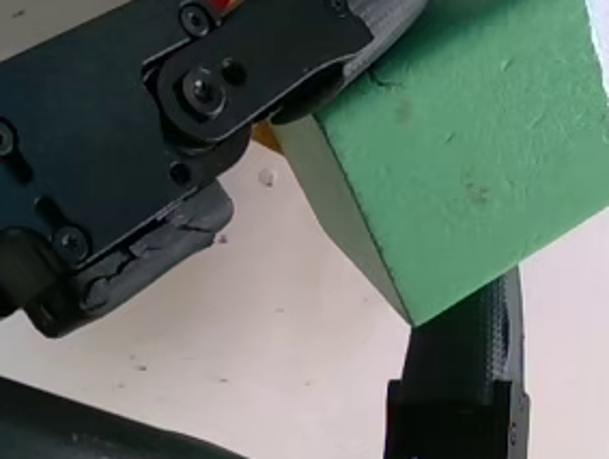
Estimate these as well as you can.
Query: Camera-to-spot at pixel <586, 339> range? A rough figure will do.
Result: Around 37 cm.
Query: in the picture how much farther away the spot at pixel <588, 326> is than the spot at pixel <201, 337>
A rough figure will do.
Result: Around 6 cm.
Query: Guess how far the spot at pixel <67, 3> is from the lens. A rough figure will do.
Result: Around 25 cm.
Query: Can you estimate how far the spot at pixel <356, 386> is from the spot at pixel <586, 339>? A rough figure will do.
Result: Around 11 cm.
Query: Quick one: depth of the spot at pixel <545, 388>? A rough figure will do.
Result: Around 37 cm.
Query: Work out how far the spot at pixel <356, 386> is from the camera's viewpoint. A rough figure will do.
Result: Around 34 cm.
